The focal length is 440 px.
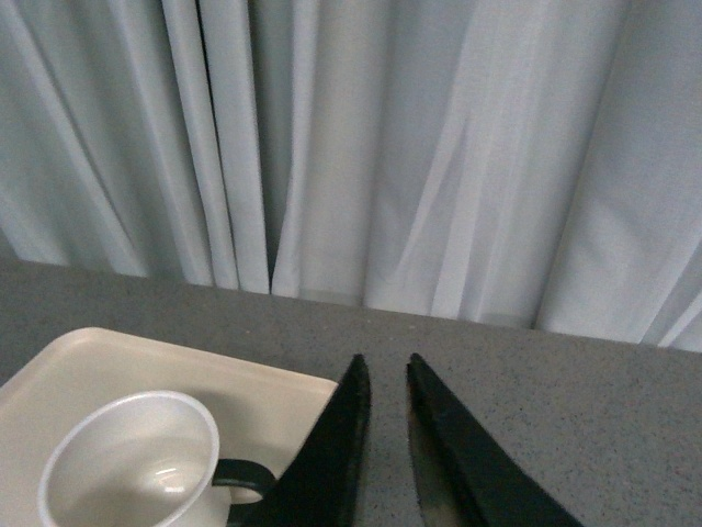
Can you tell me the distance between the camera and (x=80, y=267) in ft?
1.886

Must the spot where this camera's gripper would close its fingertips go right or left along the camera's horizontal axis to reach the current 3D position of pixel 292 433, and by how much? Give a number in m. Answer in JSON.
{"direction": "left", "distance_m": 0.057}

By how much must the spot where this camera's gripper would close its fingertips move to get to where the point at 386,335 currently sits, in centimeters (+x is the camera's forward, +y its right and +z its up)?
(36.5, 2.9, -4.8)

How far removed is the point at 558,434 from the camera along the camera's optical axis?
36.7 cm

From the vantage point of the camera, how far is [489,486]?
0.203 ft

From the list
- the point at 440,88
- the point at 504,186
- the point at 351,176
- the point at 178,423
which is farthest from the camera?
the point at 351,176

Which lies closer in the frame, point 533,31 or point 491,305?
point 533,31

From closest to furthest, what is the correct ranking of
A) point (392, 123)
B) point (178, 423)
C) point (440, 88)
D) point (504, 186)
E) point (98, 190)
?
point (178, 423) < point (440, 88) < point (392, 123) < point (504, 186) < point (98, 190)

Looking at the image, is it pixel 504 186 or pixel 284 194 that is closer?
pixel 504 186

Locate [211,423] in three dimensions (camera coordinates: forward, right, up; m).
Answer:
(0.268, -0.087, -0.095)

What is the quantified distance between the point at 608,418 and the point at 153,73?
49.9 centimetres

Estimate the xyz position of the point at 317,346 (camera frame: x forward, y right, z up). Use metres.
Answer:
(0.451, -0.035, -0.080)

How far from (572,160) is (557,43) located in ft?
0.328

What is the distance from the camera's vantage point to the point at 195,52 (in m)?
0.361

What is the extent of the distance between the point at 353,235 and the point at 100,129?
28.2cm

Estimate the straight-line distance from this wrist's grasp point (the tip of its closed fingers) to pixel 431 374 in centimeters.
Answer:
1.4

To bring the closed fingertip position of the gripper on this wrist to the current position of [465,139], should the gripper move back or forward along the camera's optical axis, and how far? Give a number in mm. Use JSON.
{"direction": "forward", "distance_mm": 237}

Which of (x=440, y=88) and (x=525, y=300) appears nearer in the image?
(x=440, y=88)

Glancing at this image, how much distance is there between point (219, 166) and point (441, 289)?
0.255 meters

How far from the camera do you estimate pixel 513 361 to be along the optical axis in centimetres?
43.6

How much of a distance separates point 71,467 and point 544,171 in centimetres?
41.8

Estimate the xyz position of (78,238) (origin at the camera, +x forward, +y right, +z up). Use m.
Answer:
(0.553, -0.348, 0.038)

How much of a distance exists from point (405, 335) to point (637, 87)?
0.294 metres

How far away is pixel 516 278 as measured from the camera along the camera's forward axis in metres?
0.467

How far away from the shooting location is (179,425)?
0.965 feet

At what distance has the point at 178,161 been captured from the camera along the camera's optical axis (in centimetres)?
42.9

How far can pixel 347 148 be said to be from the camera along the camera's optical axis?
1.305 feet
